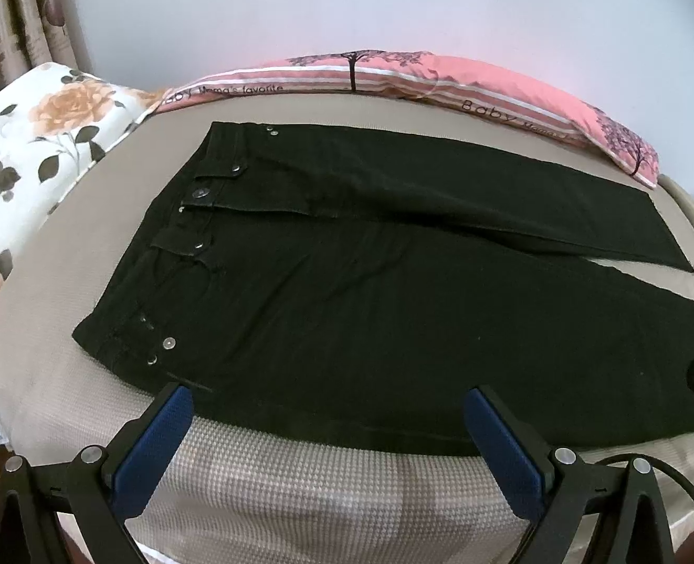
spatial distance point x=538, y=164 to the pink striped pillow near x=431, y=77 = 21.2 cm.
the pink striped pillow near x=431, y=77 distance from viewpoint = 42.8 cm.
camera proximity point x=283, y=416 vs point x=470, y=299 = Point x=283, y=416.
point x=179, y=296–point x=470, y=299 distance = 23.1 cm.
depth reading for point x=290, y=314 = 22.9 cm.
